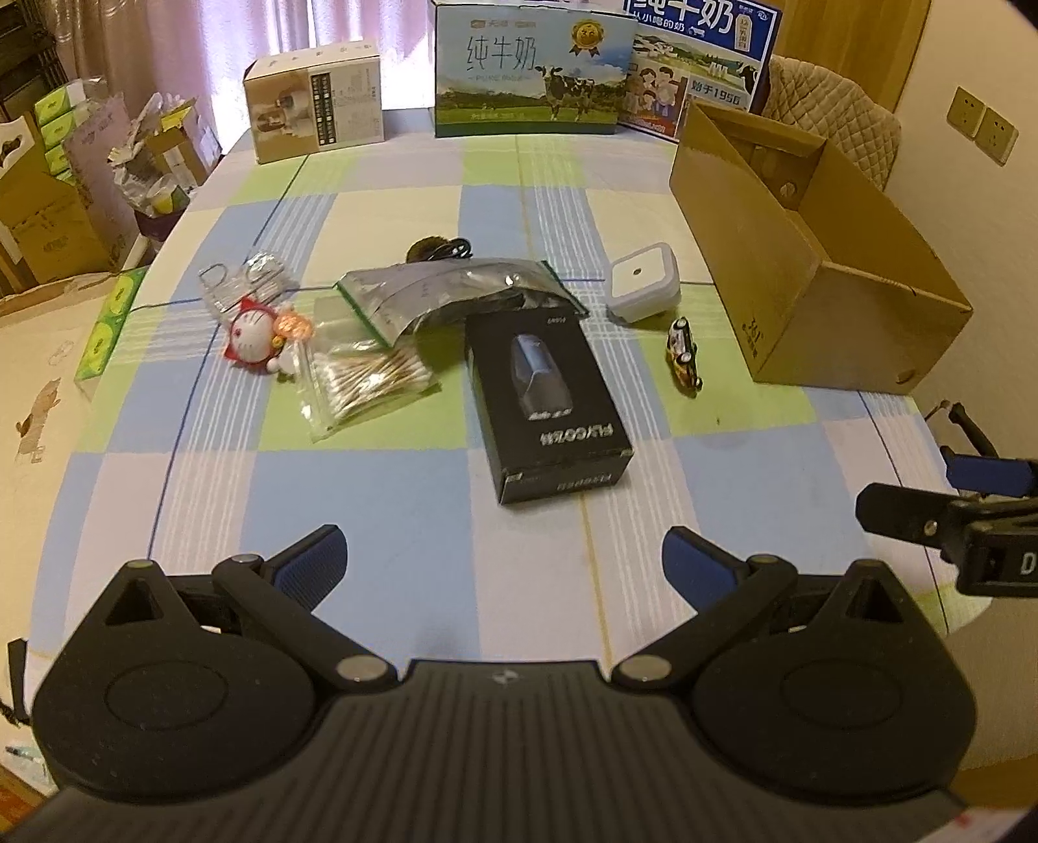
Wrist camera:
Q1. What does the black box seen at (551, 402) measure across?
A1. 8.0 centimeters

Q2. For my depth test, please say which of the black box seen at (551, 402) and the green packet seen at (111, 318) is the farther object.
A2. the green packet

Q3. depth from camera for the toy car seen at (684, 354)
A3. 34.1 centimeters

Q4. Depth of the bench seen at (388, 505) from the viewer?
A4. 28.8 centimeters

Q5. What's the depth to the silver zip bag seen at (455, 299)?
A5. 31.4 centimeters

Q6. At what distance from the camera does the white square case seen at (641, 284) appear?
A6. 36.8 centimeters

